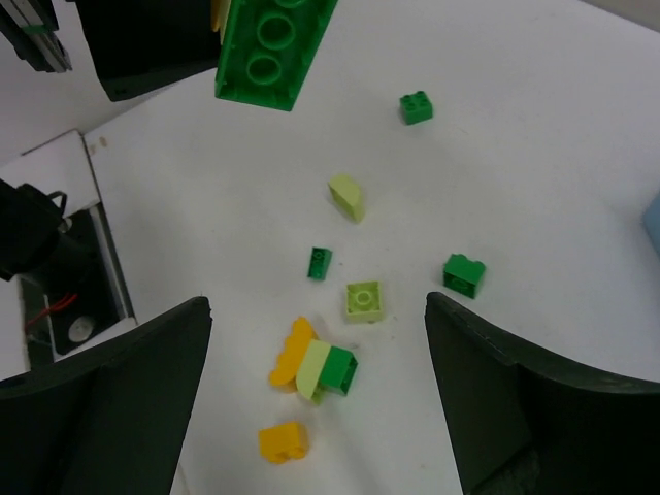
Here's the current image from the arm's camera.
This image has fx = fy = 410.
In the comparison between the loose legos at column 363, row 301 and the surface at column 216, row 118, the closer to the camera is the loose legos at column 363, row 301.
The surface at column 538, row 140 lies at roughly 44.2 cm from the camera.
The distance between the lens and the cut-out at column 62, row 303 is 46.3 cm.
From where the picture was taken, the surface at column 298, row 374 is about 33.4 cm away.
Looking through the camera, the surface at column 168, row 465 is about 11.0 cm away.
